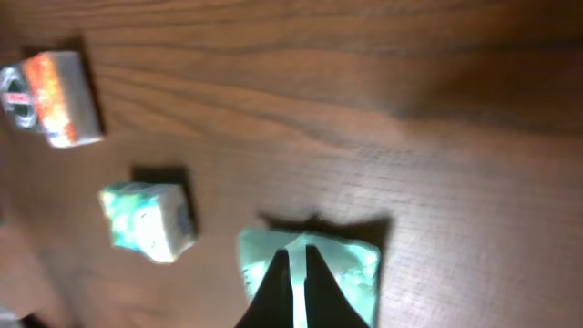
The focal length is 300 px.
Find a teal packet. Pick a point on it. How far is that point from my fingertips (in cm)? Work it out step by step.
Where the fingertips would meet: at (288, 271), depth: about 9.5 cm
Teal packet: at (144, 206), depth: about 20.0 cm
Ahead = object depth - fingertip depth = 20.0 - 9.5 = 10.5 cm
Right of the fingertips: about -9.8 cm
Down from the fingertips: about -0.5 cm
Distance = sqrt(ahead^2 + right^2 + down^2) = sqrt(10.5^2 + (-9.8)^2 + (-0.5)^2) = 14.4 cm
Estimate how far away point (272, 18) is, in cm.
15.0
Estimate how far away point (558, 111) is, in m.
0.10
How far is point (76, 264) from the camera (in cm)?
36.9
